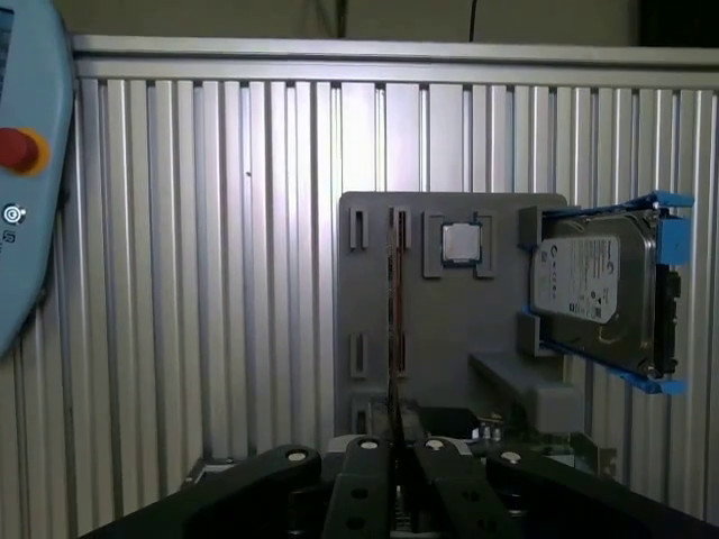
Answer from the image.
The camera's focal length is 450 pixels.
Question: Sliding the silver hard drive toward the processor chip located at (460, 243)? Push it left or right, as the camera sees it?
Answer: left

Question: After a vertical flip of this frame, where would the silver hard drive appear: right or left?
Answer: right

